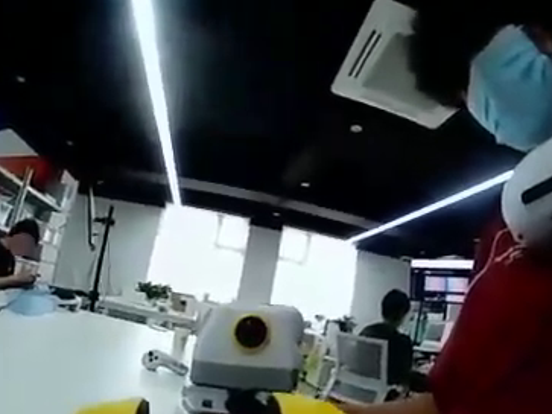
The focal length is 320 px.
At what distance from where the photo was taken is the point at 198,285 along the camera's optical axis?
5078 mm

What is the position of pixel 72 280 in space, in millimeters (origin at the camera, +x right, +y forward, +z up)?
(-3178, 4214, -1101)

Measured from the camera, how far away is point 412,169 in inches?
142.03

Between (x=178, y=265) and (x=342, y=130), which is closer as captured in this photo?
(x=342, y=130)

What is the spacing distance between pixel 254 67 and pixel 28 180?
265.7cm

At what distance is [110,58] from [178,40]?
720 millimetres

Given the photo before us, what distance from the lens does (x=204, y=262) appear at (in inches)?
202.07

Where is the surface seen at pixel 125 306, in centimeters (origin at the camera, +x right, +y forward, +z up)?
(-143.8, 274.2, -94.9)

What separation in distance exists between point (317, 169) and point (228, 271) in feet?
7.931

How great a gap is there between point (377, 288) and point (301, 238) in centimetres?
176.9

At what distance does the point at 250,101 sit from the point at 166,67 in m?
0.812

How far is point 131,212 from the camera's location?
208.46 inches

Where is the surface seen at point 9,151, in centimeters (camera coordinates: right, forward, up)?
(-323.3, 297.5, 86.3)

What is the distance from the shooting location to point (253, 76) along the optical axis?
8.328 ft

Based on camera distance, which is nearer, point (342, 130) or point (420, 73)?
point (420, 73)

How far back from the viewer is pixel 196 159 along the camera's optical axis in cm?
416.5

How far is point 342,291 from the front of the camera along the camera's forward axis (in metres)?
5.686

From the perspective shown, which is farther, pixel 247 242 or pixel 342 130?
pixel 247 242

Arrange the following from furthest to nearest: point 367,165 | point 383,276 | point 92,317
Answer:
point 383,276, point 367,165, point 92,317

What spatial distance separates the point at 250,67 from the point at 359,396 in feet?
8.377

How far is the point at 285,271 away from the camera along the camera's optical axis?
5.569 metres

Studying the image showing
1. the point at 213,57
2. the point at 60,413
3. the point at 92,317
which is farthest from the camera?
the point at 213,57

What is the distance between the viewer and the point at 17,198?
8.681 feet
